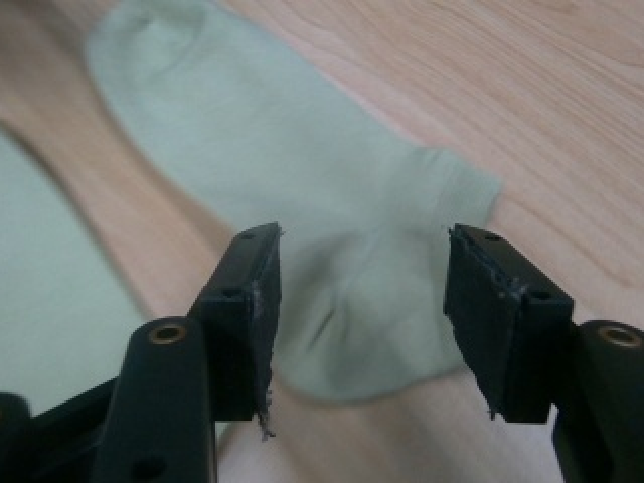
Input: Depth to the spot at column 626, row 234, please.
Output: approximately 6.2 inches
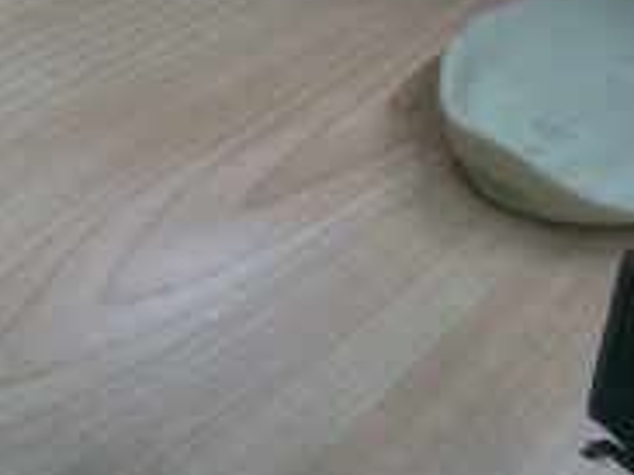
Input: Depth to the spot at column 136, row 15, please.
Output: approximately 7.5 inches
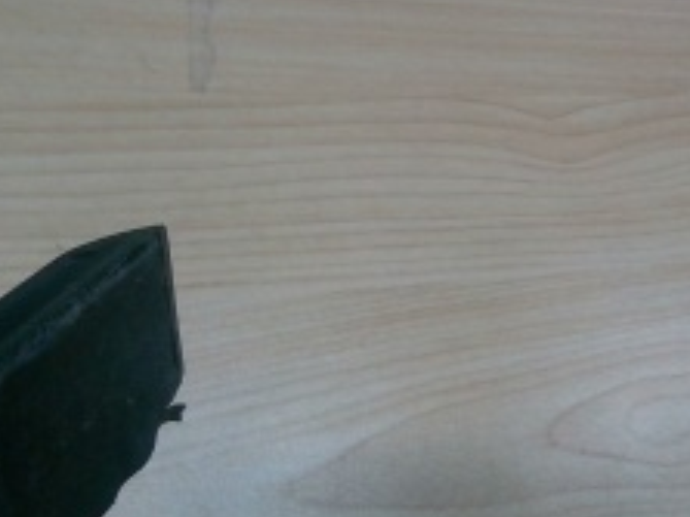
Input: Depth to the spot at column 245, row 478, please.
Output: approximately 5.4 inches
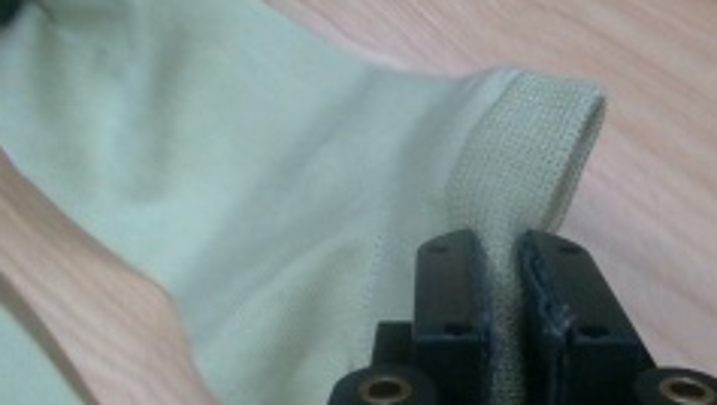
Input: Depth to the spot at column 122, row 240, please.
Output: approximately 7.3 inches
